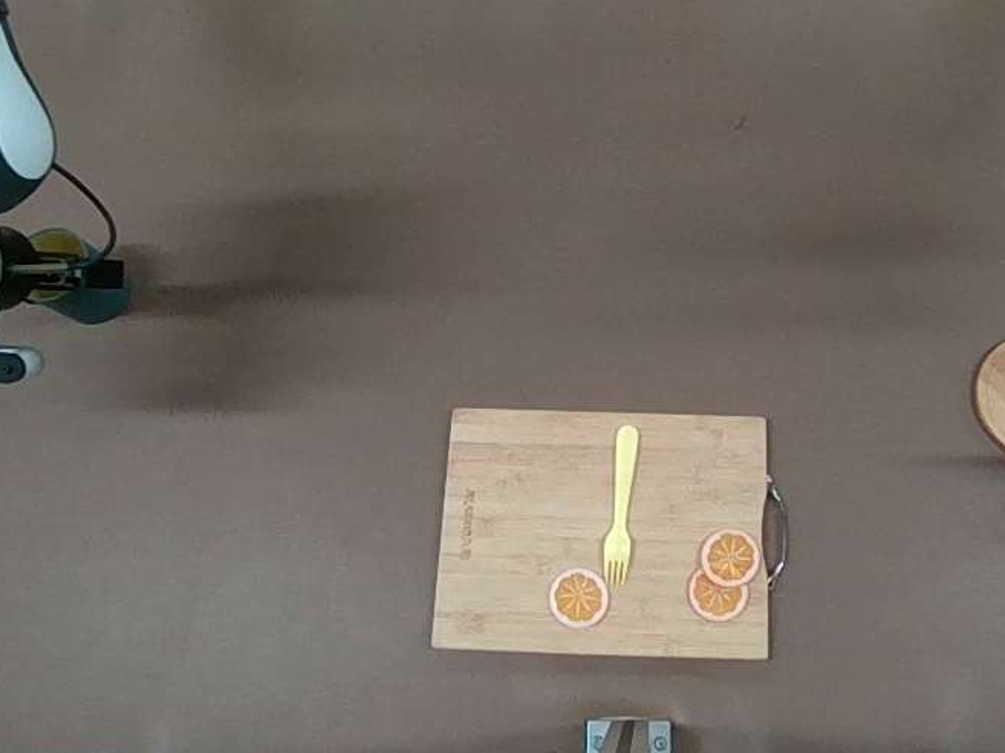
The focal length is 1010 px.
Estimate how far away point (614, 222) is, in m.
1.154
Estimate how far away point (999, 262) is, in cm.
112.9
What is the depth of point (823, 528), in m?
1.031
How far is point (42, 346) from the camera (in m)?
1.113
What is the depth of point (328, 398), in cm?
109.0
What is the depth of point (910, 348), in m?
1.093
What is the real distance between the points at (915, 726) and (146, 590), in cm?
77.1
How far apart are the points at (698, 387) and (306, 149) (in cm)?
54.2
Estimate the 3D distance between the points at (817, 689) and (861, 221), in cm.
49.9
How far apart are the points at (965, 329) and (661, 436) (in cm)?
35.6
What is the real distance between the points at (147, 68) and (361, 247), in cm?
37.1
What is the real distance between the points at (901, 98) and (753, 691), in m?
0.680
